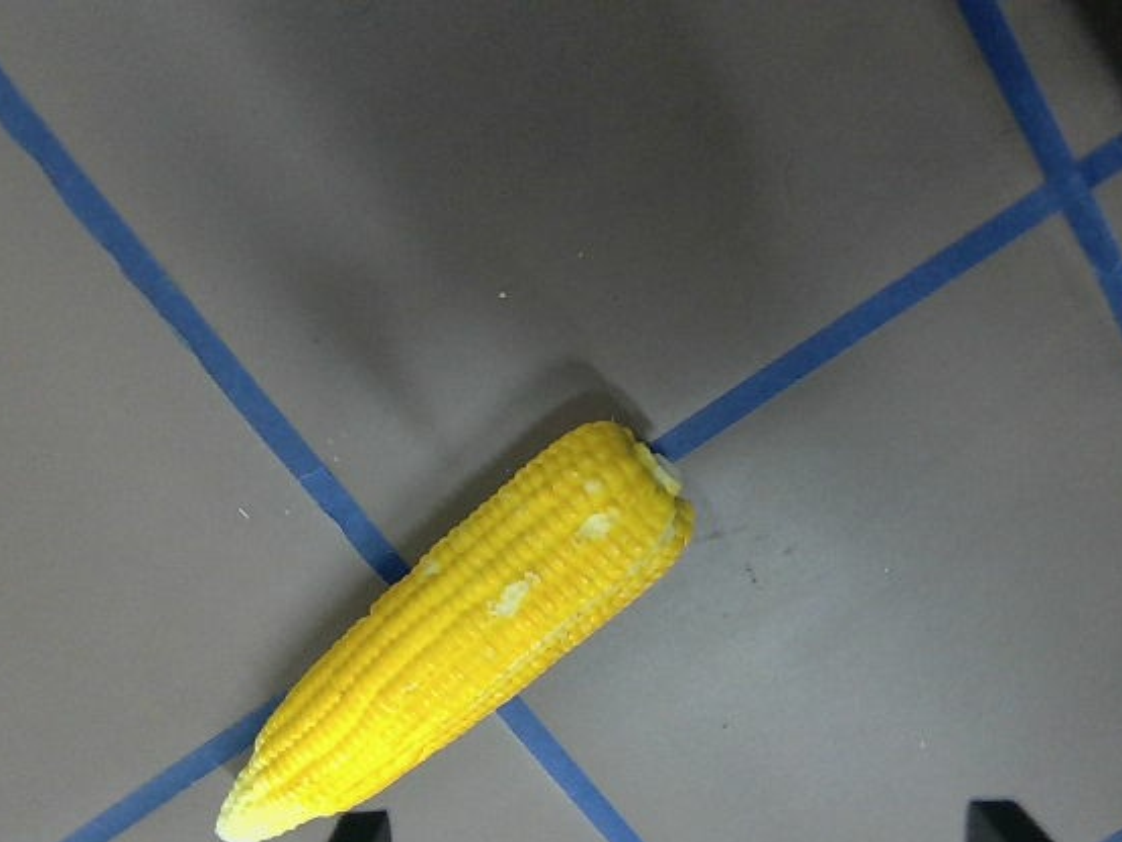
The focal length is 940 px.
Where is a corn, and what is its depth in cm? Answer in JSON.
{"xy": [586, 527], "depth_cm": 25.6}
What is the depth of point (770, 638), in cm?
32.1
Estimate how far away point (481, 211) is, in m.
0.27
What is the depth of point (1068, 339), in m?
0.30
